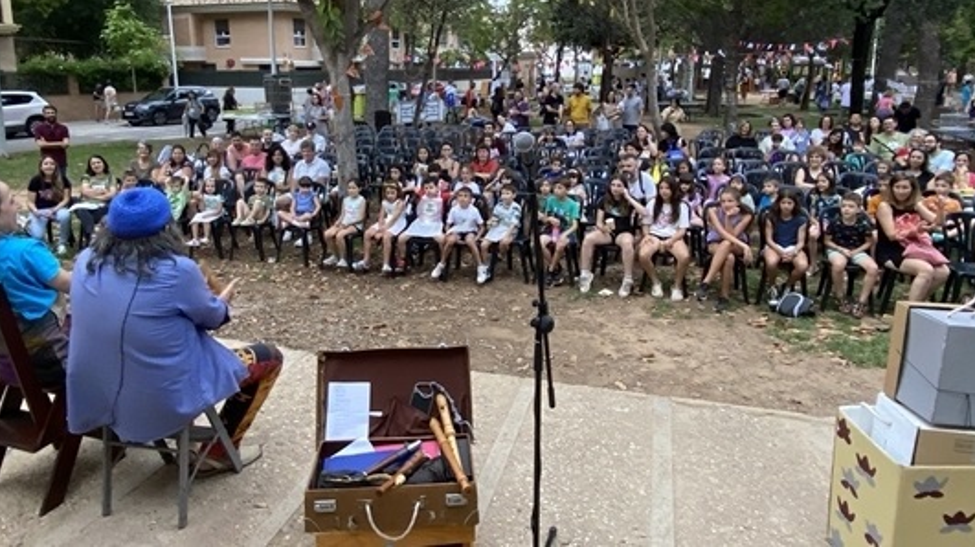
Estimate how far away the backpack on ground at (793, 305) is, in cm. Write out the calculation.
Endpoints: (773, 307), (813, 309)
Real size ~ 32.0 cm
Size in the image = sqrt((813 - 773)**2 + (309 - 307)**2) = 40 px
Focal length ~ 830 px
Distance = focal length * real size / size in the image = 830 * 32.0 / 40 = 664.0 cm
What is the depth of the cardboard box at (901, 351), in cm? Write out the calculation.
Endpoints: (950, 303), (886, 395)
Real size ~ 41.1 cm
Size in the image = sqrt((950 - 886)**2 + (395 - 303)**2) = 112 px
Distance = focal length * real size / size in the image = 830 * 41.1 / 112 = 304.6 cm
